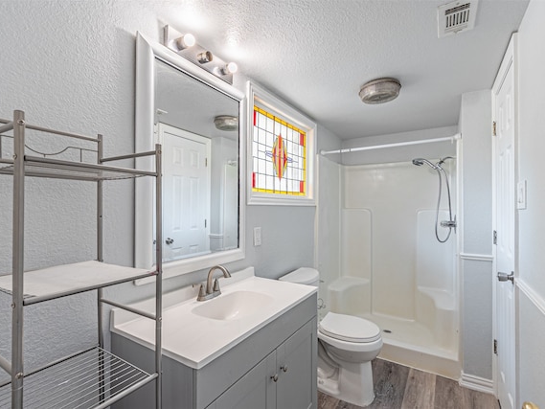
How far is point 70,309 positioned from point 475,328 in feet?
8.12

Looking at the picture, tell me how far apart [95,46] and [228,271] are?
46.9 inches

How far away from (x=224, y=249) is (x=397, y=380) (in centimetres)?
170

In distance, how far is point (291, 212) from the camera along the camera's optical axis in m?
2.37

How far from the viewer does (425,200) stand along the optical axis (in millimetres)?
3119

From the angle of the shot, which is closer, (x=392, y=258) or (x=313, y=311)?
(x=313, y=311)

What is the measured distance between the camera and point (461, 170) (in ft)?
7.35

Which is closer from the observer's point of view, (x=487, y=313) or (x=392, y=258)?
(x=487, y=313)

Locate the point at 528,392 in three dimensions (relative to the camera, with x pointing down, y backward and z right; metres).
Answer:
(0.79, -1.25, 1.08)

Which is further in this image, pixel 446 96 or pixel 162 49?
pixel 446 96

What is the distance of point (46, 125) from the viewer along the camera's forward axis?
38.1 inches

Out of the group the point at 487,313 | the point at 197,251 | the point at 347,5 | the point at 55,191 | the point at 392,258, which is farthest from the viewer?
the point at 392,258

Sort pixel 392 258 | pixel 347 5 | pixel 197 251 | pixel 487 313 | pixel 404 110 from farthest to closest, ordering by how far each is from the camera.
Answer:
pixel 392 258 > pixel 404 110 > pixel 487 313 > pixel 197 251 > pixel 347 5

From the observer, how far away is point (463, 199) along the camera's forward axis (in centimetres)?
217

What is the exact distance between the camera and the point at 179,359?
932 millimetres

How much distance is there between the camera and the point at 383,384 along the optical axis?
2.17 metres

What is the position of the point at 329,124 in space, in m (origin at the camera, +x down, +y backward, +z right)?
(-0.81, -2.98, 0.57)

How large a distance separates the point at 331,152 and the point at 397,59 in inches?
47.3

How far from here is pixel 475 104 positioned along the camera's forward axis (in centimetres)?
212

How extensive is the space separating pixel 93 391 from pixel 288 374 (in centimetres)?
82

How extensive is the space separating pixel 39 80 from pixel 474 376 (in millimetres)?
3000

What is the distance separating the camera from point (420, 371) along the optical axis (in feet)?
7.74

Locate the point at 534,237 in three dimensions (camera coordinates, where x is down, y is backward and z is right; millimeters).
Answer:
(128, -1158, 1027)
